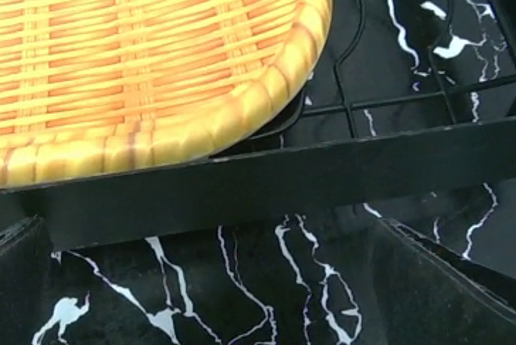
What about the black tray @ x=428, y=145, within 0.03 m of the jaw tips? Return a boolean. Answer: False
